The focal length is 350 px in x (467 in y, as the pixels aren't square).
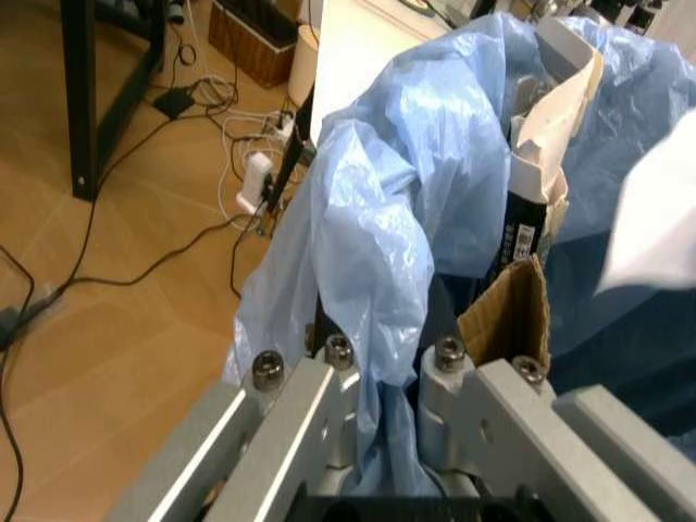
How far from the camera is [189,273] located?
43.06 inches

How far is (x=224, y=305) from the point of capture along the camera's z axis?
108.9 cm

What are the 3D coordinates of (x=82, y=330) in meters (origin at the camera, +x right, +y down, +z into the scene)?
(-0.666, 0.126, 0.876)

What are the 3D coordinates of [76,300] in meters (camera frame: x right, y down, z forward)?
(-0.703, 0.074, 0.906)

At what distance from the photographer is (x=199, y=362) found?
96.3 centimetres

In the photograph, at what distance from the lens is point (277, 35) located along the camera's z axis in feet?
6.073

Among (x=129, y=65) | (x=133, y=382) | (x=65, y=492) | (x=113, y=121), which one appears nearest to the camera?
(x=65, y=492)

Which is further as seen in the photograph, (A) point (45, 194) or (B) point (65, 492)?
(A) point (45, 194)

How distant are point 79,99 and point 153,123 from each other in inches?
18.64

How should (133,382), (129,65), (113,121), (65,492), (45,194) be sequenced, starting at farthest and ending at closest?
(129,65) → (113,121) → (45,194) → (133,382) → (65,492)

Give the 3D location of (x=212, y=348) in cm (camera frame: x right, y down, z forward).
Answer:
(-38.2, 18.3, 100.0)

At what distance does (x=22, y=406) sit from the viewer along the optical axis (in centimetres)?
74.8

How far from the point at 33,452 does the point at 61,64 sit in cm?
113.8

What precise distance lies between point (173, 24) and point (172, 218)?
3.546 ft

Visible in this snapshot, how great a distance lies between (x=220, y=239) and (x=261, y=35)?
3.230ft

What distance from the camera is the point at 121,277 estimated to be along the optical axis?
0.992 meters

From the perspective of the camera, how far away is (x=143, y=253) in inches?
41.68

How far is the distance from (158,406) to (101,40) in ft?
4.286

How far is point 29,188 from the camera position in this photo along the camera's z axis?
3.315ft

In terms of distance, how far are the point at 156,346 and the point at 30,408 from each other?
0.259m

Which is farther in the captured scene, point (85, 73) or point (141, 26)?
point (141, 26)

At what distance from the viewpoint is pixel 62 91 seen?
1.255m
